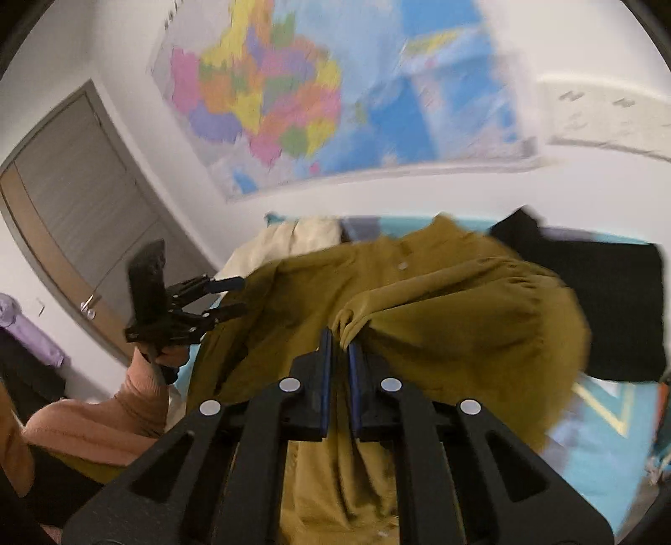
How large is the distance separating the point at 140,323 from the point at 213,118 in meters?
0.56

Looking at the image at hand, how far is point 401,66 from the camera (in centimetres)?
25.4

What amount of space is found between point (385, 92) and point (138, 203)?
1.51 metres

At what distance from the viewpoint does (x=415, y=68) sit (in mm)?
248

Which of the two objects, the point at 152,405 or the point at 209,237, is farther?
the point at 209,237

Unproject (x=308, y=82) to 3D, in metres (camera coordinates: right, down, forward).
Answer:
(-0.050, -0.308, 0.343)

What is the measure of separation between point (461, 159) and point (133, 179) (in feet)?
5.35

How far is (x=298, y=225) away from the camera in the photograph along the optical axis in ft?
1.95

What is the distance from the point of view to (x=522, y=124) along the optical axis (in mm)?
220

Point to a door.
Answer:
[75, 200]

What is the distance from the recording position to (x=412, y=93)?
27.9 cm

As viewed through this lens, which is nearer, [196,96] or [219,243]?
[196,96]

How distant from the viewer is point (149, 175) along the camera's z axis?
1.16 meters

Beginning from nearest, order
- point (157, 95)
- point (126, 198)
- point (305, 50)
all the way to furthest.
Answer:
point (305, 50)
point (157, 95)
point (126, 198)

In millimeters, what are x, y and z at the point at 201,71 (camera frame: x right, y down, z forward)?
(-322, -468, 415)

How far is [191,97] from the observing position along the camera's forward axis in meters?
0.51

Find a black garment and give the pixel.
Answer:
[604,293]

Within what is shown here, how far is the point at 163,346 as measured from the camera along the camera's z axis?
0.754 ft

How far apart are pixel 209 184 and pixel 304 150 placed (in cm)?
54.6
